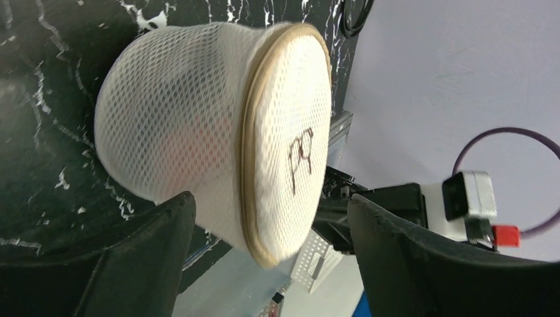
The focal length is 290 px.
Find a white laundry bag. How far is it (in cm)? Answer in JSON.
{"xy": [212, 109], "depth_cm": 15.7}
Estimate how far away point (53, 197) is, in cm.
22.4
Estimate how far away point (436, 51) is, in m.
0.584
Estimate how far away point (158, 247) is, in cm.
10.1
